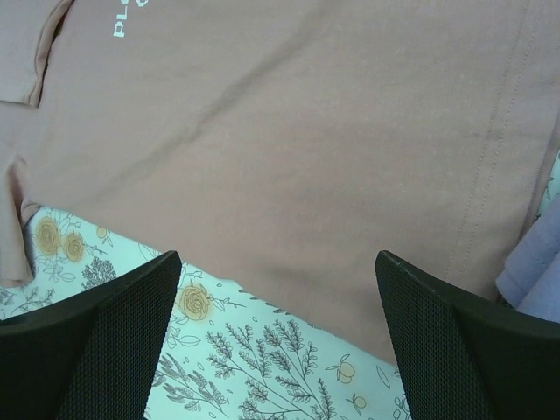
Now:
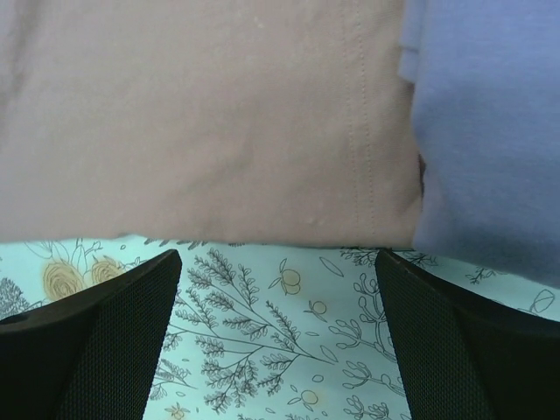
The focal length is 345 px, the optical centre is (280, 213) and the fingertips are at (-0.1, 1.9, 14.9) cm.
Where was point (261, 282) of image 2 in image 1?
[321, 362]
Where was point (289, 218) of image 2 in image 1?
[365, 328]
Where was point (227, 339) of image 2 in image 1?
[273, 392]
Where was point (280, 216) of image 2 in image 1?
[360, 325]
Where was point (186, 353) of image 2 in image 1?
[233, 387]
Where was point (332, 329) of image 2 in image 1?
out of view
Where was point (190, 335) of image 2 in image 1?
[243, 374]
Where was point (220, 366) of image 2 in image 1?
[257, 409]
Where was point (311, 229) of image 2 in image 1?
[381, 345]
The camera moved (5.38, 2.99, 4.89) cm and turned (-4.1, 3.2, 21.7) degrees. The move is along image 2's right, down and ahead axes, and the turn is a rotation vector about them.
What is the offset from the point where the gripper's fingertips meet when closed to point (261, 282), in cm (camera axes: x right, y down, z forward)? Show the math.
Match in image 1: (321, 362)
Lens distortion: small
With the camera's turn undone = (321, 362) rotated by (4.1, -3.2, -21.7) degrees = (347, 312)
Parallax in x = 347 − 261 = 86 px
Pixels from centre = 347 − 280 = 67 px
Depth = (focal length × move right − pixels from centre × move ahead) / parallax = (345 × 5.38 − 67 × 4.89) / 86 = (1856.1 − 327.63) / 86 = 1528.47 / 86 = 17.8 cm
Right of the camera = (x − centre x) × depth / focal length = (261 − 280) × 17.8 / 345 = -1.0 cm
Down from the camera = (y − centre y) × depth / focal length = (282 − 213) × 17.8 / 345 = 3.6 cm
From the fingertips = (right, down, depth) − fingertips = (-1.0, 3.6, 17.8) − (-0.1, 1.9, 14.9) = (-0.9, 1.7, 2.9) cm
Between the fingers? no
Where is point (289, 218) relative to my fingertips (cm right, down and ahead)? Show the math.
Match in image 1: (365, 328)
Lens distortion: small
With the camera's turn undone = (365, 328) rotated by (4.1, -3.2, -21.7) degrees = (375, 266)
Parallax in x = 375 − 289 = 86 px
Pixels from centre = 375 − 280 = 95 px
Depth = (focal length × move right − pixels from centre × move ahead) / parallax = (345 × 5.38 − 95 × 4.89) / 86 = (1856.1 − 464.55) / 86 = 1391.55 / 86 = 16.2 cm
Right of the camera = (x − centre x) × depth / focal length = (289 − 280) × 16.2 / 345 = 0.4 cm
Down from the camera = (y − centre y) × depth / focal length = (218 − 213) × 16.2 / 345 = 0.2 cm
From the fingertips = (right, down, depth) − fingertips = (0.4, 0.2, 16.2) − (-0.1, 1.9, 14.9) = (0.5, -1.7, 1.3) cm
Between the fingers? no
